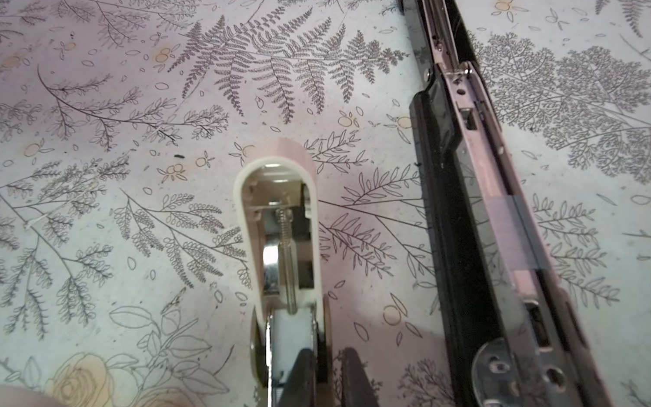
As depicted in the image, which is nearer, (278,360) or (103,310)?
(278,360)

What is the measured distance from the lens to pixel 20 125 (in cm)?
18.7

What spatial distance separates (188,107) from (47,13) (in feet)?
0.588

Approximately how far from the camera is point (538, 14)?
194 mm

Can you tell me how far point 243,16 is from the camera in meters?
0.217

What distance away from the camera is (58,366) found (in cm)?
12.5

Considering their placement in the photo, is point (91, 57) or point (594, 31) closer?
point (594, 31)

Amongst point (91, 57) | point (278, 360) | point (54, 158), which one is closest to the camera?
point (278, 360)

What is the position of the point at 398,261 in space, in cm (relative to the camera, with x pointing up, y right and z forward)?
(-2.4, 3.3, 13.2)

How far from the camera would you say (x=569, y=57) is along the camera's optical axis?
17.5 centimetres

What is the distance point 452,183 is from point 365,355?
8.0 centimetres

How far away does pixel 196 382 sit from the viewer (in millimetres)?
118

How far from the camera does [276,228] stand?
8.9 centimetres

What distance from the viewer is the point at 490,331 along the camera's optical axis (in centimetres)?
10.8

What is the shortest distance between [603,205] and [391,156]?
10.0cm

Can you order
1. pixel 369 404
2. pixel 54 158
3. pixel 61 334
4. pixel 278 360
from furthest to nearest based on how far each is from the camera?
pixel 54 158, pixel 61 334, pixel 278 360, pixel 369 404

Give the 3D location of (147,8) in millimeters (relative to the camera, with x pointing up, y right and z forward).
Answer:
(146, -142, 231)

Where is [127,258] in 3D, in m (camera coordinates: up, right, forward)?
(-0.025, -0.096, 0.143)

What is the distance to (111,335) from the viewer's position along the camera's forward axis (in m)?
0.128

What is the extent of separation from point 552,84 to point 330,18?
0.483 feet

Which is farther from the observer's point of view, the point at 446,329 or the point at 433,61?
the point at 433,61

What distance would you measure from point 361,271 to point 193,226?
8.5 centimetres

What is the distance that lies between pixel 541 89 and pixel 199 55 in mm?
218
